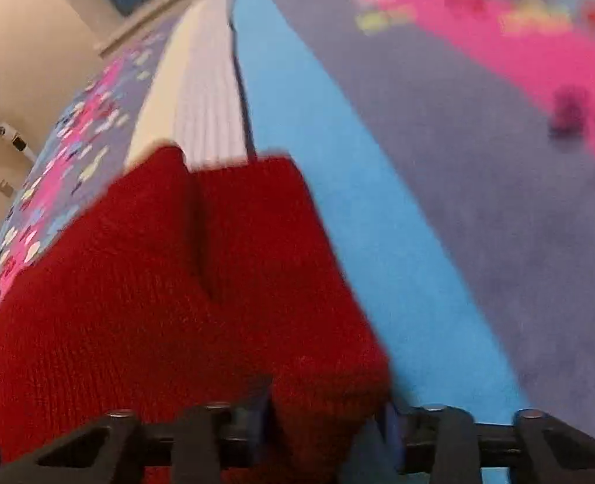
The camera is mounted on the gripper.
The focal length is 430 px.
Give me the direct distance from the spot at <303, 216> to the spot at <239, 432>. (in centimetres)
20.3 centimetres
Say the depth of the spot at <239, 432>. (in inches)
3.5 inches
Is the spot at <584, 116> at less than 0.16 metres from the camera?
Nope
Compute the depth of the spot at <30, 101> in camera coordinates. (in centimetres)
186.2 centimetres
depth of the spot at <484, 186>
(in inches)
10.1 inches
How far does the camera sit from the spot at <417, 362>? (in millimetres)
205 millimetres
